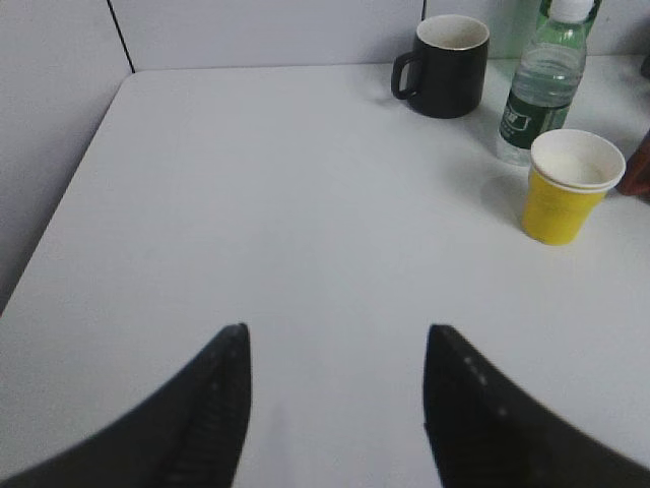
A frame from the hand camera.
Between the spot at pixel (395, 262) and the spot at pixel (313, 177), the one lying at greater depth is the spot at pixel (313, 177).
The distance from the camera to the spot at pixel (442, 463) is 0.104 metres.
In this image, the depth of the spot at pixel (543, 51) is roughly 0.457 metres.
